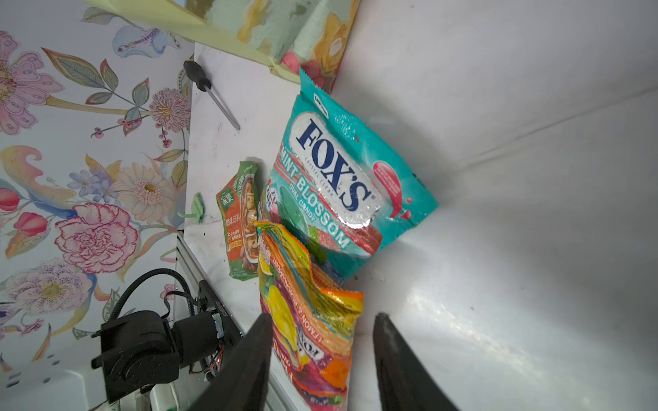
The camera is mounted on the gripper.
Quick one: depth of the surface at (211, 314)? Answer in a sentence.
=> The surface at (211, 314) sits 14.8 inches from the camera.
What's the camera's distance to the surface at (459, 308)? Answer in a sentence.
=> Looking through the camera, the surface at (459, 308) is about 5.3 inches away.
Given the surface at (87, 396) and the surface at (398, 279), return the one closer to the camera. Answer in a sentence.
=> Depth-wise, of the surface at (87, 396) and the surface at (398, 279), the nearer is the surface at (398, 279).
